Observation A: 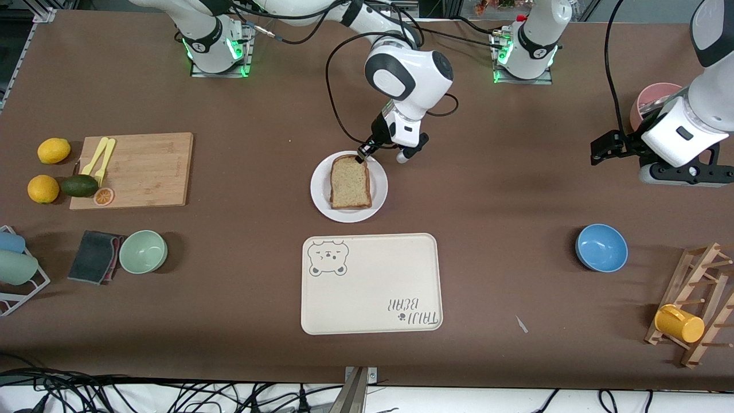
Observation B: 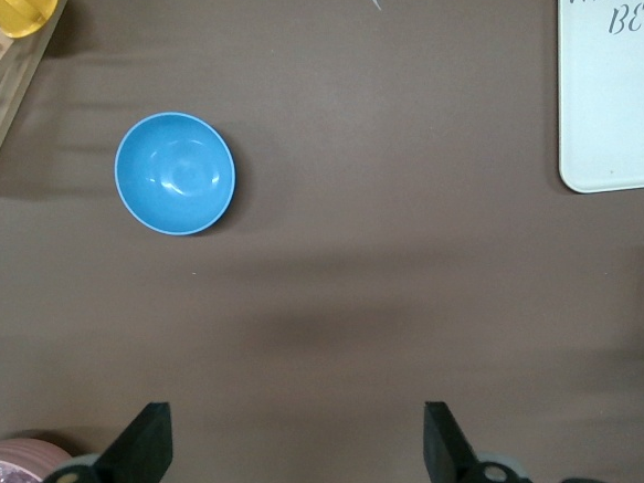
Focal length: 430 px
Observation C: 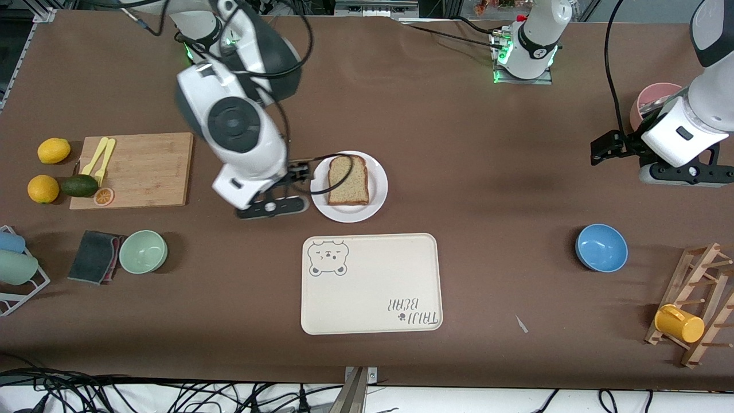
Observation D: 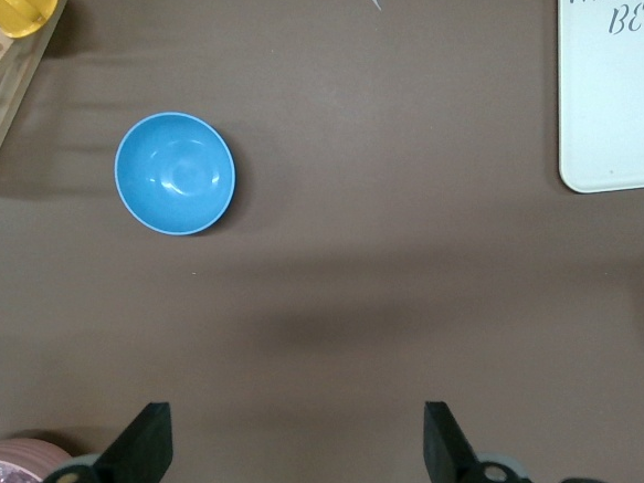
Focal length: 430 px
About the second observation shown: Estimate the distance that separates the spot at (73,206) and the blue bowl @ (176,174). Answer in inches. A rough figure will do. Looks like 6 in.
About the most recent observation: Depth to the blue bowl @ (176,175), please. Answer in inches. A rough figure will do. Somewhere near 20 in.
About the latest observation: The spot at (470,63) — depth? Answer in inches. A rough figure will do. Roughly 20 in from the viewpoint.
